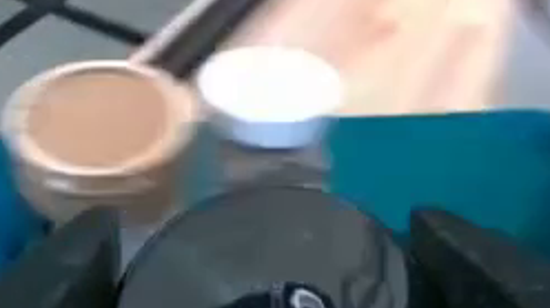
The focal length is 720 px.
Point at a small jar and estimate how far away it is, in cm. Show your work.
Location: (269, 87)
Edges: (209, 117), (329, 117)
Span in pixels = 329 - 209 = 120 px
Physical span ~ 4.1 cm
Distance = focal length * physical span / span in pixels = 720 * 4.1 / 120 = 24.6 cm
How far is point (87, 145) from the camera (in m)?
0.223
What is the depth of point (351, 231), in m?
0.094
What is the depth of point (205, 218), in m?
0.096
